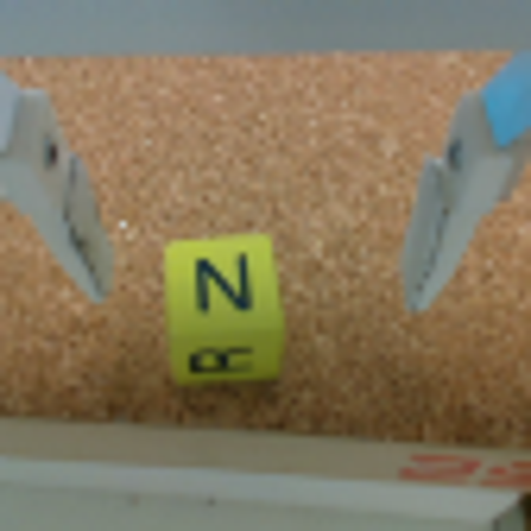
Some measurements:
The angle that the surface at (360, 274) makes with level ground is 0 deg.
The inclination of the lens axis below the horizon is 56 deg.
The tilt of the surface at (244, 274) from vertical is 89 deg.
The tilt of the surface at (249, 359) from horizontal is 87 deg.
